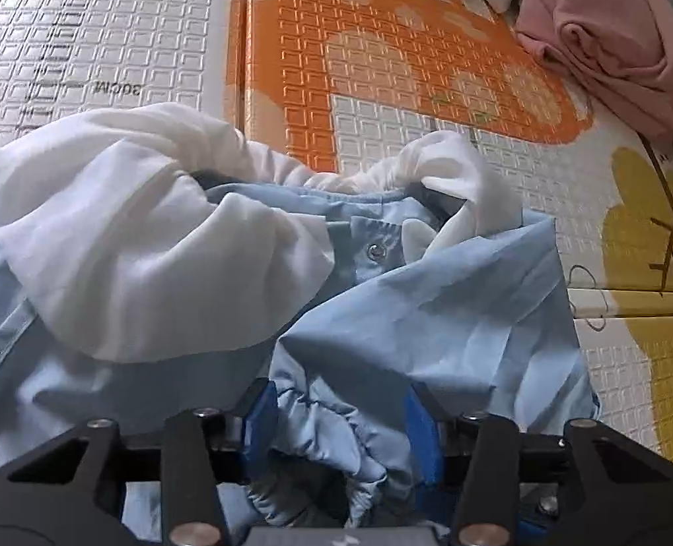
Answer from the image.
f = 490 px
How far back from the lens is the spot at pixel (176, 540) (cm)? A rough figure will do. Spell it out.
five centimetres
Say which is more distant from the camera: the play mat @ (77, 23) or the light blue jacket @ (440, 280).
the play mat
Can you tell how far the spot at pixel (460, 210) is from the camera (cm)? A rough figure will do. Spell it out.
twenty-four centimetres
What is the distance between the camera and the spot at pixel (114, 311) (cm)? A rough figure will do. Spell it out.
sixteen centimetres
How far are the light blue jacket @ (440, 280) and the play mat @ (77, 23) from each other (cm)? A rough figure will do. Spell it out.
twenty-seven centimetres
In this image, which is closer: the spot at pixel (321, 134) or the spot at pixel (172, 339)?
the spot at pixel (172, 339)
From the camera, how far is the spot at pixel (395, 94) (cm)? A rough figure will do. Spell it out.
thirty-three centimetres
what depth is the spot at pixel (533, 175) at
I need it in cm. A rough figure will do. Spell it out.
thirty-five centimetres
